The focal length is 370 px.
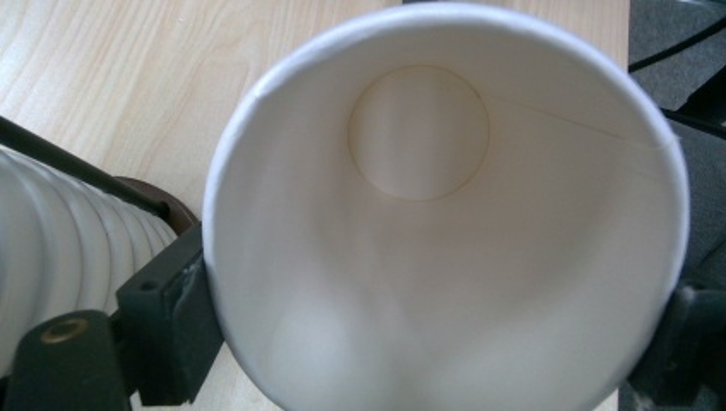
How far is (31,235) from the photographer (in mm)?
95

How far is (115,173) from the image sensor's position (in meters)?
0.202

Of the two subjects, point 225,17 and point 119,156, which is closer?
point 119,156

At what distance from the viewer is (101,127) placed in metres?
0.208

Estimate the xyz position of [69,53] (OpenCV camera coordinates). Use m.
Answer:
(-0.173, -0.089, 0.217)

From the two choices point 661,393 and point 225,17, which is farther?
point 225,17

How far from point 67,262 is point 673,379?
14.6 cm

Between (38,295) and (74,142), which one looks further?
(74,142)

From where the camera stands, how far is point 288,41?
0.228m

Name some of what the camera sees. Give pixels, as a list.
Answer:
- cup (446, 213)

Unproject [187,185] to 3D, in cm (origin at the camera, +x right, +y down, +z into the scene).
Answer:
(-9.6, -1.1, 20.3)

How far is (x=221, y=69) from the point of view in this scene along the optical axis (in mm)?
221

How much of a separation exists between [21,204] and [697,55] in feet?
5.184

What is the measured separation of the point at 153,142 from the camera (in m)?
0.207

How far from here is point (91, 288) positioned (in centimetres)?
11.4

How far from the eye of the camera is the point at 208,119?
0.213 m

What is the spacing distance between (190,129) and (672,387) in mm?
224

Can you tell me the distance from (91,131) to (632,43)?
4.566ft
